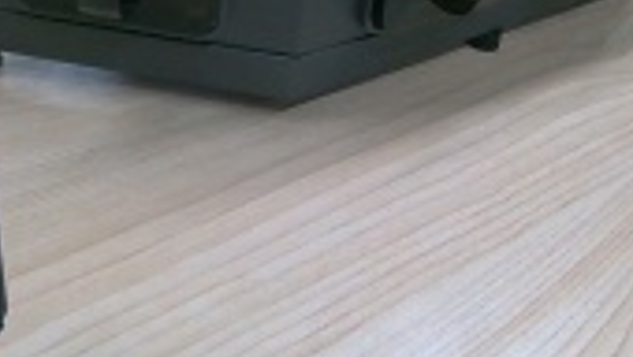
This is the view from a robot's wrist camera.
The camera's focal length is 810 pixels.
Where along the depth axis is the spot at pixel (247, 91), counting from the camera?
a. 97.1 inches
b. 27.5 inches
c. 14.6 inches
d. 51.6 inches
c
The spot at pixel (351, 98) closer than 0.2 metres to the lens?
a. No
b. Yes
a
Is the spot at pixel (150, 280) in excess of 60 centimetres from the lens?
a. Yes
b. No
b
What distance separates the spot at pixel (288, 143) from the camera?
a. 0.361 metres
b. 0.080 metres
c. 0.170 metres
a
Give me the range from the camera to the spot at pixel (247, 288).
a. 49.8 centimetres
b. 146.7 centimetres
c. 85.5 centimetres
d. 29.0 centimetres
d
